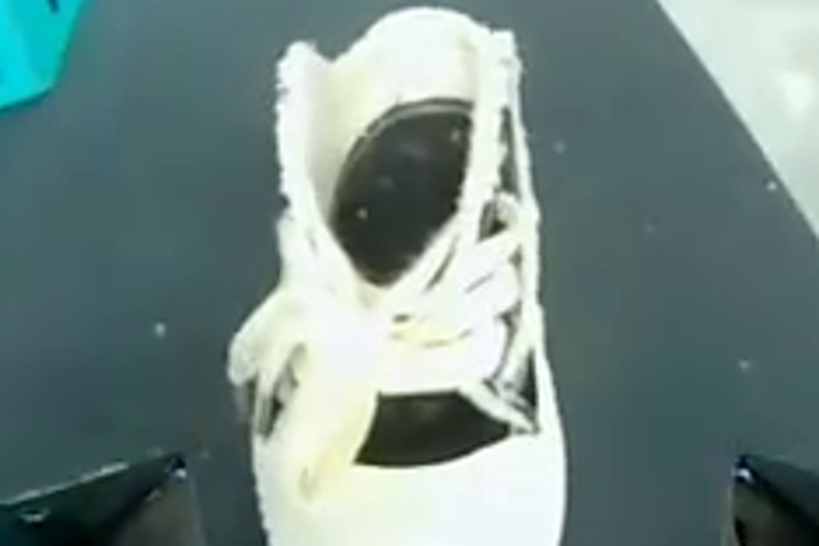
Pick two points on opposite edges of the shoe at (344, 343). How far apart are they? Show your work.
Physical size ≈ 9.1 cm
Edge pixels: (230, 356), (543, 321)
Apparent size = sqrt((543 - 230)^2 + (356 - 321)^2) = 315 px
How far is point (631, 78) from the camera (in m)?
0.375
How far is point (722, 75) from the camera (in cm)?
154.2
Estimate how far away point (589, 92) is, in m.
0.368
